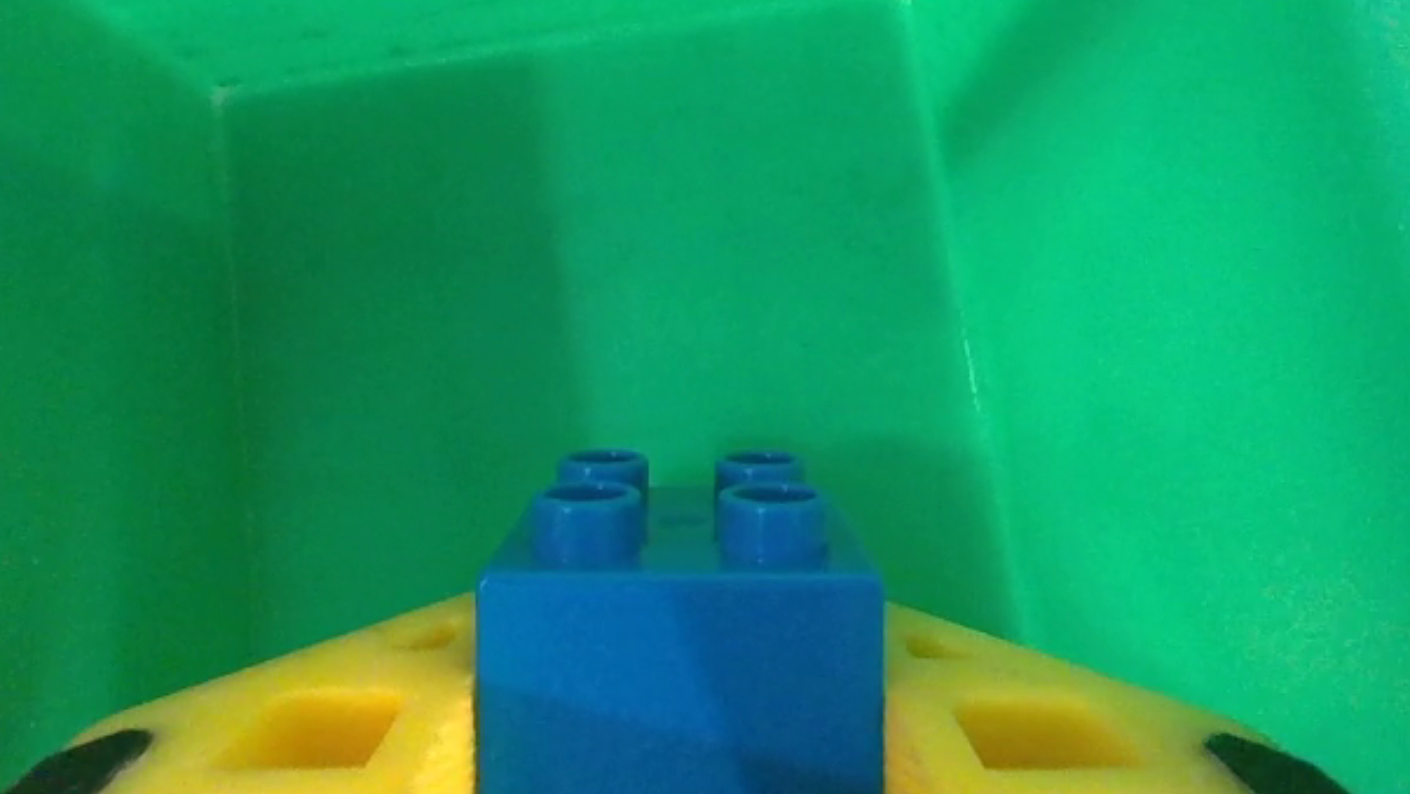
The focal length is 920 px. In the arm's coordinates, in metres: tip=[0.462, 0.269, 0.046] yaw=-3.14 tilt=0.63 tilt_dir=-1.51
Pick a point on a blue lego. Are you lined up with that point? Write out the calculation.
Blue lego: pixel (678, 659)
Going straight down, the gripper lands at: (682, 646)
Gap right in the image: about 0.000 m
Gap up in the image: about 0.004 m
Image right, in the arm's axes = (cos(yaw), sin(yaw)) = (cos(-3.14), sin(-3.14)) = (-1.000, -0.002)
Image up, in the arm's axes = (-sin(yaw), cos(yaw)) = (0.002, -1.000)
Move = gap right * image right + gap up * image up = 0.000 * (-1.000, -0.002) + 0.004 * (0.002, -1.000) = (0.000, -0.004) m
Target = tip + move = (0.462, 0.269) + (0.000, -0.004) = (0.462, 0.265) m
Distance to move = sqrt(0.000^2 + (-0.004)^2) = 0.004 m
Lined up (within 0.02 m)? 0.004 < 0.02, so yes
